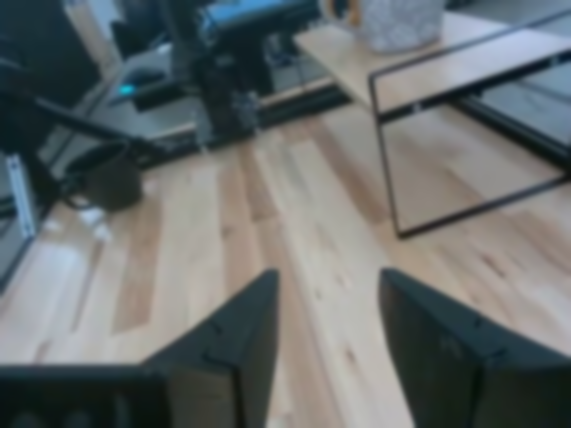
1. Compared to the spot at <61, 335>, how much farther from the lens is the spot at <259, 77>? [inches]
24.2 inches
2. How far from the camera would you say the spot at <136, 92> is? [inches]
40.0 inches
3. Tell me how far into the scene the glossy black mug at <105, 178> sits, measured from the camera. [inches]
23.8 inches
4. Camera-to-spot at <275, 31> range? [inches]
39.8 inches
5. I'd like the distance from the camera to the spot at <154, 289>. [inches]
18.2 inches
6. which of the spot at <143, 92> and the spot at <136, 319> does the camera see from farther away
the spot at <143, 92>
